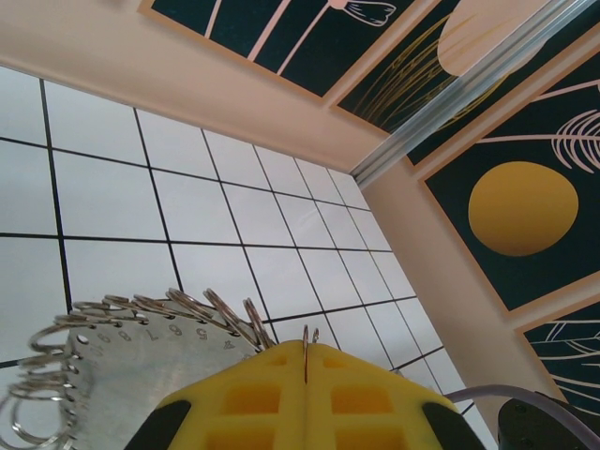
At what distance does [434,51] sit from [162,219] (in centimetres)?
54.2

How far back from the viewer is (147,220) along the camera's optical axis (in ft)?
1.254

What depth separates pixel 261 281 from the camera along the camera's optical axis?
0.445m

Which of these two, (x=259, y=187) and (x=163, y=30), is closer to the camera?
(x=163, y=30)

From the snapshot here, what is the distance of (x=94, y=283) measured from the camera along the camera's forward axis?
0.308m

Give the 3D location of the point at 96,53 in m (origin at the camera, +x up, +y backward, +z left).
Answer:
(0.196, -0.415, 0.228)

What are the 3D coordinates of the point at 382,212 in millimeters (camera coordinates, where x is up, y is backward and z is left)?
(34, -861, -195)

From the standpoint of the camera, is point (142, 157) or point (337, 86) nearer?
point (142, 157)

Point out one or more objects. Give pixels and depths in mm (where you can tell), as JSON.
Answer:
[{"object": "bench", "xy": [102, 197], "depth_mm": 361}, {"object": "keyring", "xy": [130, 352]}]

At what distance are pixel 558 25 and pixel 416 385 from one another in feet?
2.713

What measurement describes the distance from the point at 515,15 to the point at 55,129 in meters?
0.731

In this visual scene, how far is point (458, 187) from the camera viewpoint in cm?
75.9

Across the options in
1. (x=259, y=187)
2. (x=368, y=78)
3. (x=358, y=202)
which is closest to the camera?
(x=259, y=187)

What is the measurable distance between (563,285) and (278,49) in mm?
609

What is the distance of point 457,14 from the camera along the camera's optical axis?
23.10 inches

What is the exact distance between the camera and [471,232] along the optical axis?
0.737 metres

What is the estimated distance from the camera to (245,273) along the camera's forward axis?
1.429ft

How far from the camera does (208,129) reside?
565mm
